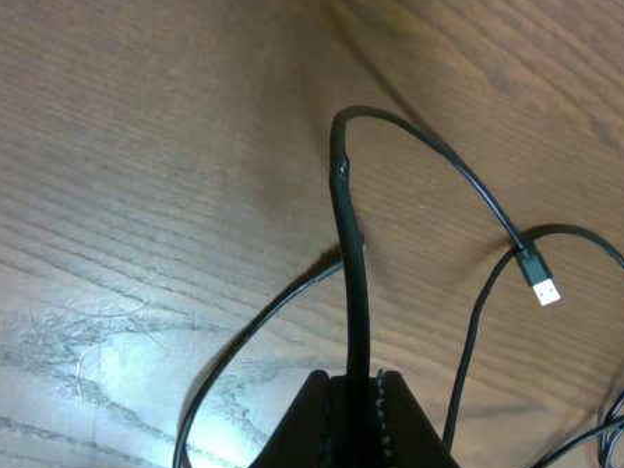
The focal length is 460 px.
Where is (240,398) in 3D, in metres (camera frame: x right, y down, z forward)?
(-0.039, 0.092, 0.257)

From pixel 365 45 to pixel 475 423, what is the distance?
0.803 feet

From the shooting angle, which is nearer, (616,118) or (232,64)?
(232,64)

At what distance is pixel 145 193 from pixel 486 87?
7.92 inches

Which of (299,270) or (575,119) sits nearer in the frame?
(299,270)

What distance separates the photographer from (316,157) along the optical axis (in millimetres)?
250

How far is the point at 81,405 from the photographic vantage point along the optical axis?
0.242 meters

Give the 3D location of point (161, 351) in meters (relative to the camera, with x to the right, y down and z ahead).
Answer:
(-0.079, 0.062, 0.246)

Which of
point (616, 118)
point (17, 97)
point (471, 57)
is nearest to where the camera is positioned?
point (17, 97)

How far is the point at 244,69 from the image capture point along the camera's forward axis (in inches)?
9.37

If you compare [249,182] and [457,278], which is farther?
[457,278]

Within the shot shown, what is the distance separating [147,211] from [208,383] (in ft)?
0.321

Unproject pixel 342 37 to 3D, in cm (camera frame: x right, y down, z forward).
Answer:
(1.7, -10.6, 24.5)

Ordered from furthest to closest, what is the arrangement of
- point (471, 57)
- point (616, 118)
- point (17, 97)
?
point (616, 118), point (471, 57), point (17, 97)

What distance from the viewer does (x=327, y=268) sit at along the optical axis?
257 mm

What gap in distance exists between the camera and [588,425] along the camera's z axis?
0.306 m

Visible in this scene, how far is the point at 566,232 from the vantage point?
0.931 ft

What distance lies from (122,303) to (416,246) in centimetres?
16.3

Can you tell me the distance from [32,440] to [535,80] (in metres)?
0.343

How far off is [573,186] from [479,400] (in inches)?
6.03

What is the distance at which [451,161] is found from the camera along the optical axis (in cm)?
26.4

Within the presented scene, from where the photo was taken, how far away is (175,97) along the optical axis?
234 mm

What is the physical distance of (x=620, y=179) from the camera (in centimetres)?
28.8
